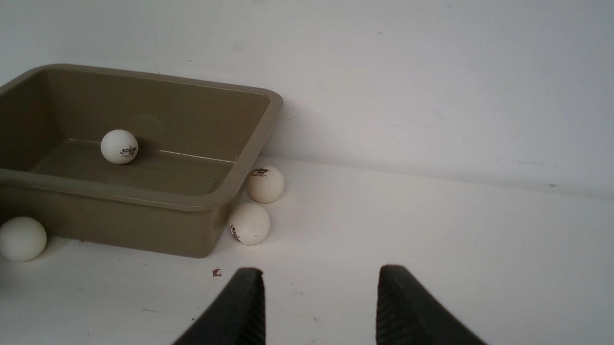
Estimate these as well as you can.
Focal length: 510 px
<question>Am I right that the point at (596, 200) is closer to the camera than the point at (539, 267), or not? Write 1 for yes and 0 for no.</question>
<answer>0</answer>
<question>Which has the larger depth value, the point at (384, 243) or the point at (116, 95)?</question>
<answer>The point at (116, 95) is farther.</answer>
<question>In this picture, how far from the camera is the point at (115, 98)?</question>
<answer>Estimated at 620 millimeters.</answer>
